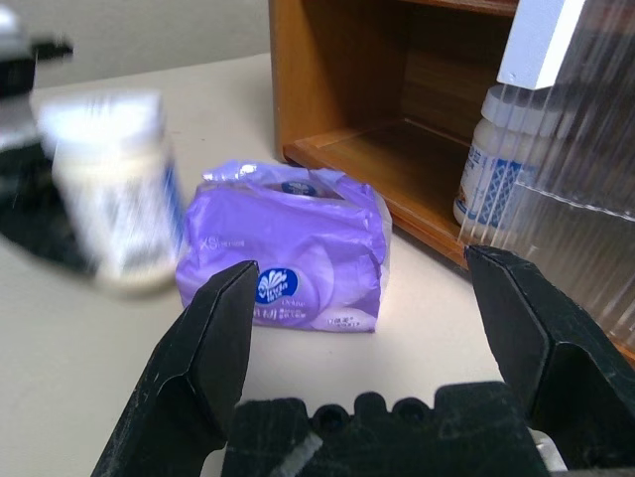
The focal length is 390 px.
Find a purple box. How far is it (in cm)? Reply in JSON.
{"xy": [287, 253], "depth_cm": 18.6}
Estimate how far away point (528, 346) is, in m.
0.073
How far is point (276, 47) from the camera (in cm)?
30.3
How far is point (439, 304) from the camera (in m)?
0.247
